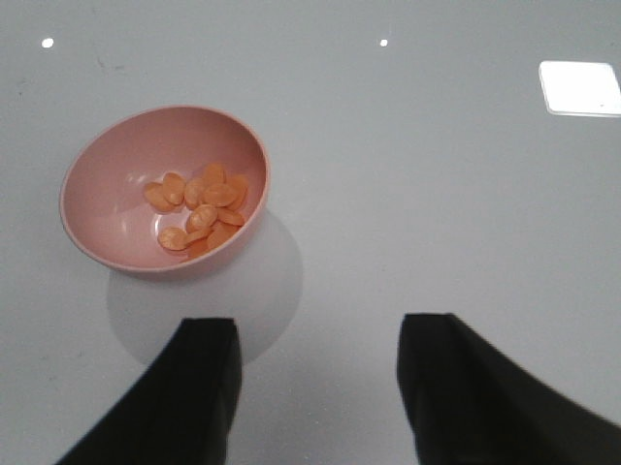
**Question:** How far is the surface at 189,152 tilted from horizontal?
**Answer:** 61°

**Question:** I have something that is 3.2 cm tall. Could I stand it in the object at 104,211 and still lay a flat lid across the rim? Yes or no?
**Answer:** Yes

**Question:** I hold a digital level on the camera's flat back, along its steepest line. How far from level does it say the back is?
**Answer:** 31°

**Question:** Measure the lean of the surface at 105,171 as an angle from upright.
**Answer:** 29°

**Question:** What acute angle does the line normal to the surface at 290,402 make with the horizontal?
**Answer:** 90°

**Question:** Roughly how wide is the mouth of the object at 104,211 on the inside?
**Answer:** 13.0 cm

